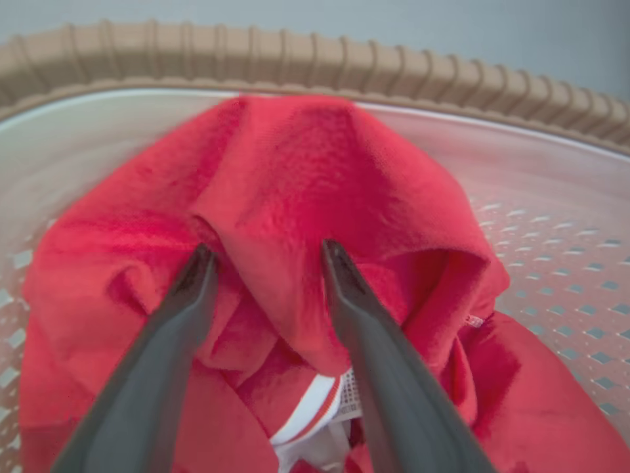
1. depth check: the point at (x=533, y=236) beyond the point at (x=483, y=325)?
No.
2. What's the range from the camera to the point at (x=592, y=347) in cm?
16.0 centimeters.
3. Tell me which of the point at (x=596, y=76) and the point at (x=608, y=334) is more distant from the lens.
The point at (x=596, y=76).
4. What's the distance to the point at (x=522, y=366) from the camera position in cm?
15.7 centimeters.
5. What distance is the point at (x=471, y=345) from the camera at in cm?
17.1 centimeters.
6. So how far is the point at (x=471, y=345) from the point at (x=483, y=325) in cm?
1.3 centimeters.
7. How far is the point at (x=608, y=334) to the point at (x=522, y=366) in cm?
4.0 centimeters.
